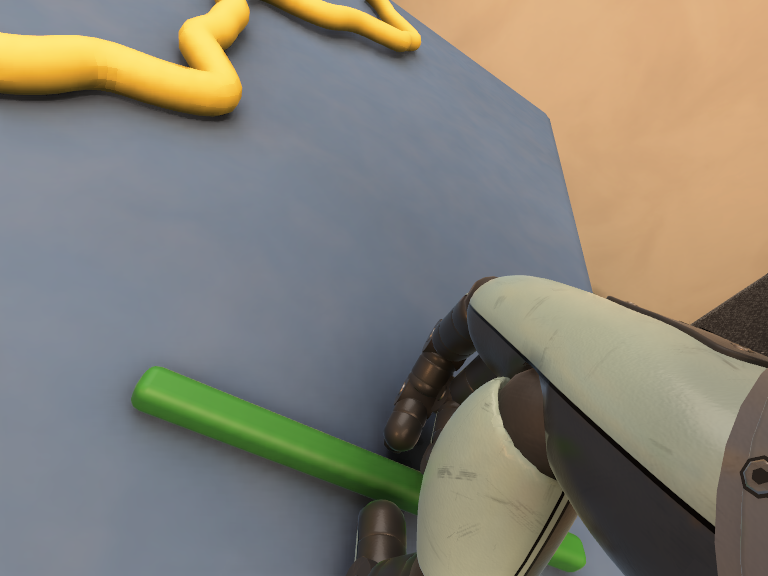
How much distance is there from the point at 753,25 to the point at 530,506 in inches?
86.44

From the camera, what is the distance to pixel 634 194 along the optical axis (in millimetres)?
1999

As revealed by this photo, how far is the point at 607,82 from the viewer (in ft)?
5.858

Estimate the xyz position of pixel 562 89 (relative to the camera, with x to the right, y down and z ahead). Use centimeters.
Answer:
(72.5, -80.6, 183.5)

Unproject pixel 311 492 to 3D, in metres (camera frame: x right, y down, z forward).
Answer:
(-0.024, 0.069, 0.151)

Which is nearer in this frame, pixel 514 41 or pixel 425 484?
pixel 425 484

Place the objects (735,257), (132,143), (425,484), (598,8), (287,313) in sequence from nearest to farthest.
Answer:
(425,484) < (287,313) < (132,143) < (598,8) < (735,257)

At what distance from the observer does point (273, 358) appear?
179 mm

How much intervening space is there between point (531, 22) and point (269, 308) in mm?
1949

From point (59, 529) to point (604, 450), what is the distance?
0.419 ft

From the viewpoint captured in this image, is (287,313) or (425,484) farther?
(287,313)

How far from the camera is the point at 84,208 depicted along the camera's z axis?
180 mm

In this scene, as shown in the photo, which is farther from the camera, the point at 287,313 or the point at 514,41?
the point at 514,41

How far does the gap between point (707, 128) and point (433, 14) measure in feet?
3.867

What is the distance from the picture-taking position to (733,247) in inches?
79.86

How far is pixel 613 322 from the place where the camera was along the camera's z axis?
81mm

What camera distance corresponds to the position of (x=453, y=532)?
0.088m

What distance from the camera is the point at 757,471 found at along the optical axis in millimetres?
44

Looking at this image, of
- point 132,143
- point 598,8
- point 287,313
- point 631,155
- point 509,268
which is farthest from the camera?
point 631,155

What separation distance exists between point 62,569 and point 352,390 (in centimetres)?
10.6

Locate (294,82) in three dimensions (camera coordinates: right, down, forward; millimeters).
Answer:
(-73, -167, 366)

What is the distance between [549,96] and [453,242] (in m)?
1.825

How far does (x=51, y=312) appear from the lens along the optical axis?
0.147 m
